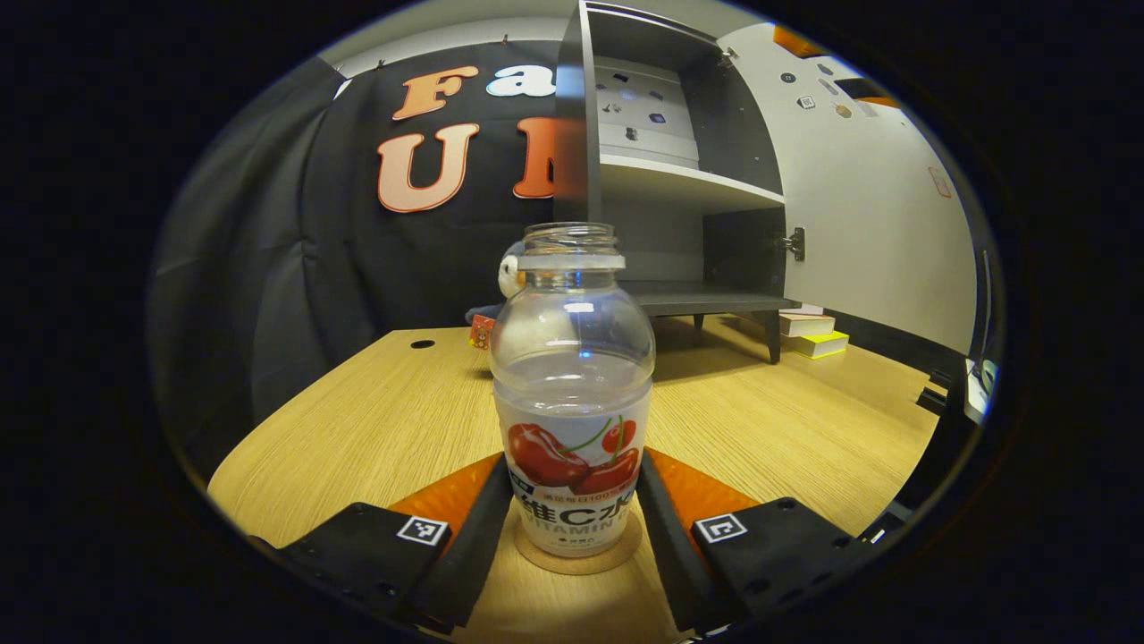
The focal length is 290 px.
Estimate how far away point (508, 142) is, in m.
0.605
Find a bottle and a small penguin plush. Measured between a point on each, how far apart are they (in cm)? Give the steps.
Bottle: at (574, 341), depth ≈ 9.2 cm
Small penguin plush: at (510, 278), depth ≈ 33.8 cm
Difference across the image ≈ 10.2 cm
Depth difference = 33.8 − 9.2 = 24.6 cm
Total distance = √(difference across the image² + depth difference²) = √(10.2² + 24.6²) = 26.6 cm
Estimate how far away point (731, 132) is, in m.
0.416
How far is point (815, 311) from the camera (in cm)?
46.3
